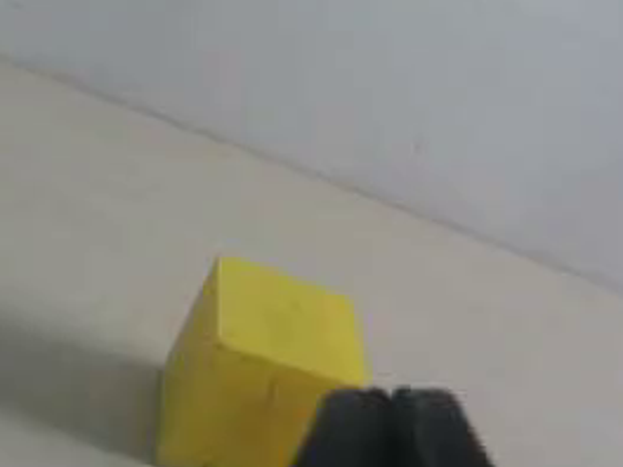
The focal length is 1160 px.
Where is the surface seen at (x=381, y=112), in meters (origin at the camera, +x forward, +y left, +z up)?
(0.683, -0.041, 0.072)

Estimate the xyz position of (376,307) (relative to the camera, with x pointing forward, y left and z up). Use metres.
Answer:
(0.617, -0.035, -0.039)

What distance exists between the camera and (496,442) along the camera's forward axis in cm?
56.0

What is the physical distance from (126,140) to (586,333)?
0.296 metres

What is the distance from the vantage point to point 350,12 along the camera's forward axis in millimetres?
648

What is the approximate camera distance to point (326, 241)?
65.7 cm

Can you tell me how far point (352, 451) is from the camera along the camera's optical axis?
101 mm

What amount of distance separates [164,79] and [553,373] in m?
0.275

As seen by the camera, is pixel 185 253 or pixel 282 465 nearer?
pixel 282 465

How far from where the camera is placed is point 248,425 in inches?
17.17

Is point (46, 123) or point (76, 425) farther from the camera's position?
point (46, 123)

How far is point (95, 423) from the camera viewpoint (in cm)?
45.3

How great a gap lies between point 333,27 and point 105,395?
0.273 metres

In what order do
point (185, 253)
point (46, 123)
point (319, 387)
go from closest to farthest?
point (319, 387) < point (185, 253) < point (46, 123)

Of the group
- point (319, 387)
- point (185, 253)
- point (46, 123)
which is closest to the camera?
point (319, 387)

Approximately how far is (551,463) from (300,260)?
16.7 centimetres

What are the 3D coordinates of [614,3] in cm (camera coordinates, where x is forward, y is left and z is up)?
(65.0, -17.3, 13.2)

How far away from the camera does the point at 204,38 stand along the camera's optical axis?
2.146 ft

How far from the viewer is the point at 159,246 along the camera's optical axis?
0.577 m

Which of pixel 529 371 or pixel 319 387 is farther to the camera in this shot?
pixel 529 371

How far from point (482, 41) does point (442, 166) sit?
8.5cm

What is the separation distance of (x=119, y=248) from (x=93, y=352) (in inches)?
3.29

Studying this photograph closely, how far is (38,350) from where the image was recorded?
47.4 centimetres
